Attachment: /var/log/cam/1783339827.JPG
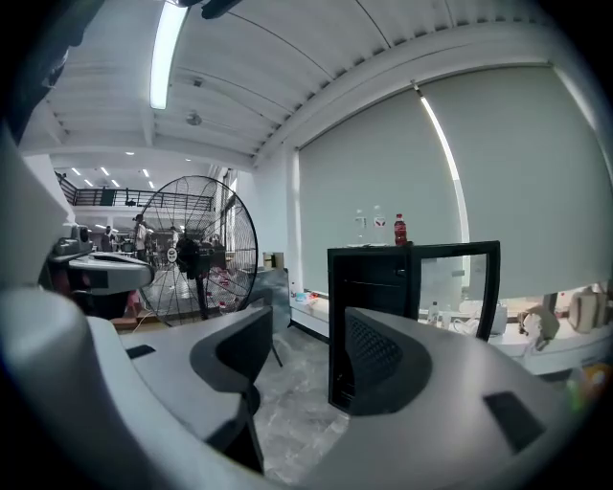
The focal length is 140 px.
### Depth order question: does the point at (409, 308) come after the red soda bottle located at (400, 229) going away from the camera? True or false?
False.

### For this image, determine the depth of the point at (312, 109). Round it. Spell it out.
Five feet.

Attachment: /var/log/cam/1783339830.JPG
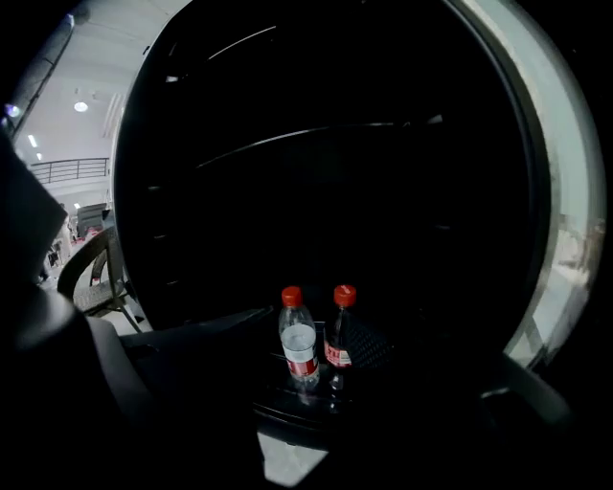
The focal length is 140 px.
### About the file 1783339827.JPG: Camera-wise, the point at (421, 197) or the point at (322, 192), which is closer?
The point at (421, 197).

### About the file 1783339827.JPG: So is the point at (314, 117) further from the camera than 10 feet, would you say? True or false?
False.

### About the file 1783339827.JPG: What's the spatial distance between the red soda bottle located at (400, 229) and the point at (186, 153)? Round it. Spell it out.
Eleven feet.

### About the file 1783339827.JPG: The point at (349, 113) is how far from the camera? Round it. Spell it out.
Five feet.

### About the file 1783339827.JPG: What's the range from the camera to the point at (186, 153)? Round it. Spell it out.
Six feet.

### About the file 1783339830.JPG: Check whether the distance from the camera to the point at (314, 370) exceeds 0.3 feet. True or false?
True.

